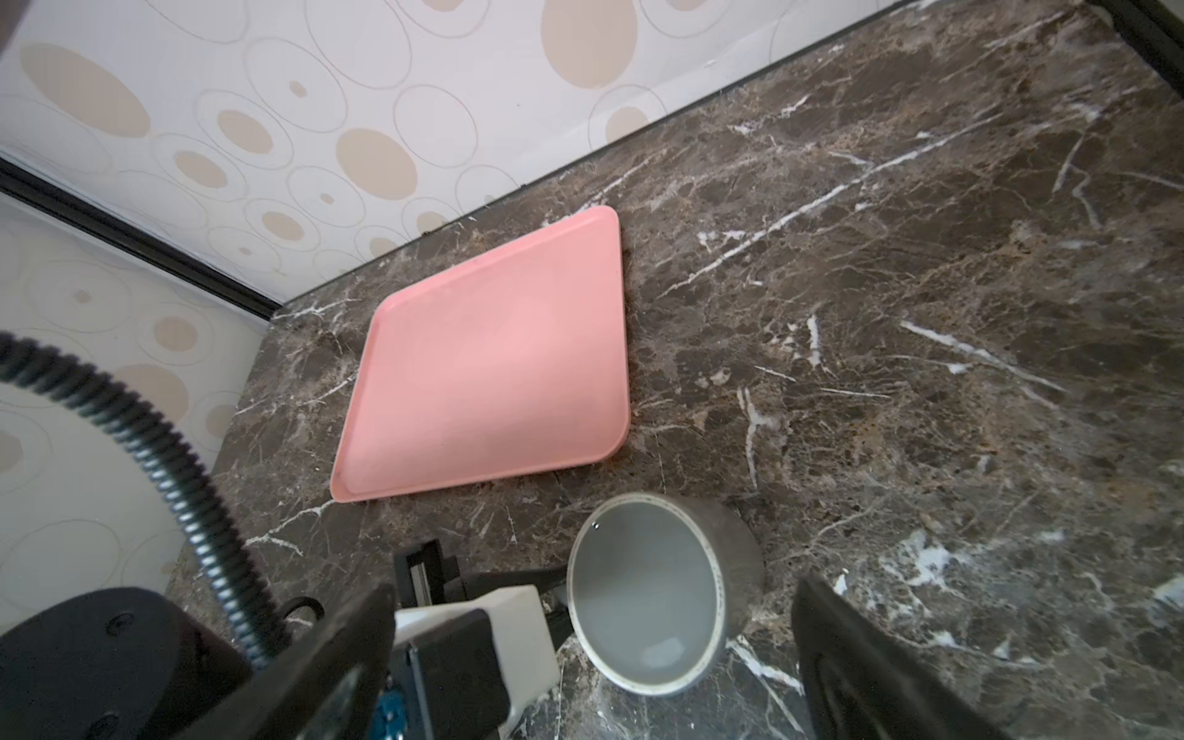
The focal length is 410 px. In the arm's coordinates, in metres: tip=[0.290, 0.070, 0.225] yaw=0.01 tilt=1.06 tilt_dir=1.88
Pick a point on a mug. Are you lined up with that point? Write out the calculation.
Mug: at (646, 596)
Where the gripper would land if lowered vertically: (701, 606)
Offset right in the picture: about -0.026 m
Offset up in the picture: about 0.004 m
Picture right, in the arm's axes = (cos(yaw), sin(yaw)) = (cos(0.01), sin(0.01)) = (1.000, 0.010)
Picture up, in the arm's axes = (-sin(yaw), cos(yaw)) = (-0.010, 1.000)
Move = offset right * picture right + offset up * picture up = -0.026 * (1.000, 0.010) + 0.004 * (-0.010, 1.000) = (-0.026, 0.004) m
Target = tip + move = (0.290, 0.070) + (-0.026, 0.004) = (0.264, 0.074) m
Distance to move = sqrt((-0.026)^2 + 0.004^2) = 0.026 m
Lined up (within 0.02 m)? 0.026 >= 0.02, so no
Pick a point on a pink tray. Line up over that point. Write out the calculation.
Pink tray: at (488, 365)
Where the gripper would land if lowered vertically: (701, 606)
Offset right in the picture: about -0.229 m
Offset up in the picture: about 0.219 m
Picture right, in the arm's axes = (cos(yaw), sin(yaw)) = (cos(0.01), sin(0.01)) = (1.000, 0.010)
Picture up, in the arm's axes = (-sin(yaw), cos(yaw)) = (-0.010, 1.000)
Move = offset right * picture right + offset up * picture up = -0.229 * (1.000, 0.010) + 0.219 * (-0.010, 1.000) = (-0.231, 0.217) m
Target = tip + move = (0.290, 0.070) + (-0.231, 0.217) = (0.059, 0.287) m
Distance to move = sqrt((-0.231)^2 + 0.217^2) = 0.317 m
Lined up to begin with (within 0.02 m)? 0.317 >= 0.02, so no
